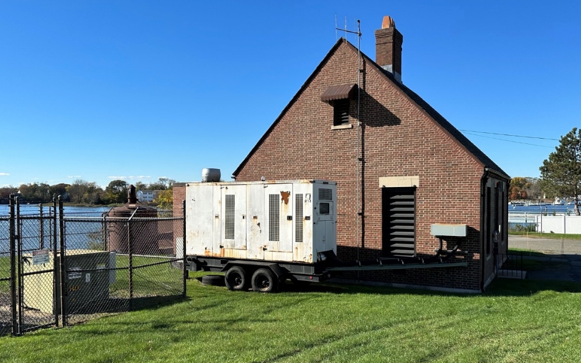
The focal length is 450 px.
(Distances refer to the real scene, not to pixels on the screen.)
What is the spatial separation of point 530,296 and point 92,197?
915 inches

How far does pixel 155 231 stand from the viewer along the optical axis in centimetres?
1985

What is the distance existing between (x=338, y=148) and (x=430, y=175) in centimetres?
302

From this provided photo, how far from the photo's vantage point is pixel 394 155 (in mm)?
13412

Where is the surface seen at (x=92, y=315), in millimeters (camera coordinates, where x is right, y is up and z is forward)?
(-3948, -2671, 8890)

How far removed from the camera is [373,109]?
13.8 meters

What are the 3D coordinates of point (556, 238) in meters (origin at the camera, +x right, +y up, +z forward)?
(19.70, -4.24, 34.15)

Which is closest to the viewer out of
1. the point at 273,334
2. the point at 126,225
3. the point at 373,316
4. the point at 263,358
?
the point at 263,358

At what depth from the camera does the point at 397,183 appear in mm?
13285

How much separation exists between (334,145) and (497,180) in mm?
5845

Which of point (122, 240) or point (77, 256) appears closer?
point (77, 256)

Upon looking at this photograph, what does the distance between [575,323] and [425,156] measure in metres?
5.81

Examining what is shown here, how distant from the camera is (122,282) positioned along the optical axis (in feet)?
43.1

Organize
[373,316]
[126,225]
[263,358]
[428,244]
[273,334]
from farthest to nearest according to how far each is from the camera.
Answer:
[126,225] > [428,244] > [373,316] > [273,334] > [263,358]

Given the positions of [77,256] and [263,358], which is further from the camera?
[77,256]

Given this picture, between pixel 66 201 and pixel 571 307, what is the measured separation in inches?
410

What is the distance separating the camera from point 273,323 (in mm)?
8294

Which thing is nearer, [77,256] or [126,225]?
[77,256]

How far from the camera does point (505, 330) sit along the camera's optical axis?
26.0 feet

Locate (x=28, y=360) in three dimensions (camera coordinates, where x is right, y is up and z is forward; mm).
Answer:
(-3525, -2412, 5958)

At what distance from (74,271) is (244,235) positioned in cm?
484

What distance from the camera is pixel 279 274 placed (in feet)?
38.4

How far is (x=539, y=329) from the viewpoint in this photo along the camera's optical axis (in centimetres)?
793
